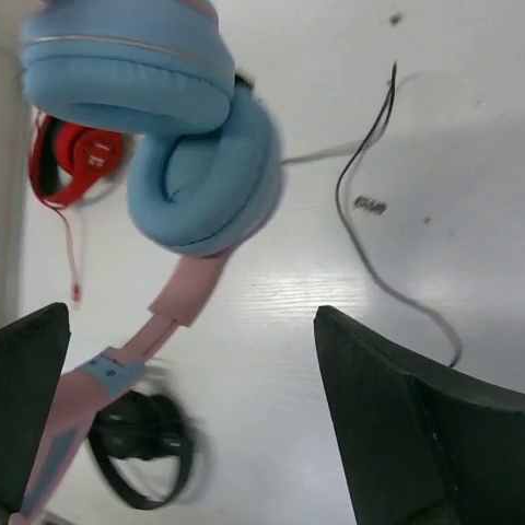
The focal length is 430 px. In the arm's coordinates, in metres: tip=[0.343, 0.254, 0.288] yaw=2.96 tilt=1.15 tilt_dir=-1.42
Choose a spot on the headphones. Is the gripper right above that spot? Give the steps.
Headphones: at (120, 66)
Where the gripper would land: (391, 325)
Offset right in the picture ≈ -0.017 m
Offset up in the picture ≈ 0.091 m
Picture right, in the arm's axes = (cos(yaw), sin(yaw)) = (cos(2.96), sin(2.96)) = (-0.984, 0.181)
Picture up, in the arm's axes = (-sin(yaw), cos(yaw)) = (-0.181, -0.984)
Move = offset right × picture right + offset up × picture up = -0.017 × (-0.984, 0.181) + 0.091 × (-0.181, -0.984) = (0.000, -0.093) m
Target = tip + move = (0.343, 0.254) + (0.000, -0.093) = (0.343, 0.161) m
Length of the move = √(0.000² + (-0.093)²) = 0.093 m
Lined up (within 0.02 m)? 0.093 ≥ 0.02, so no
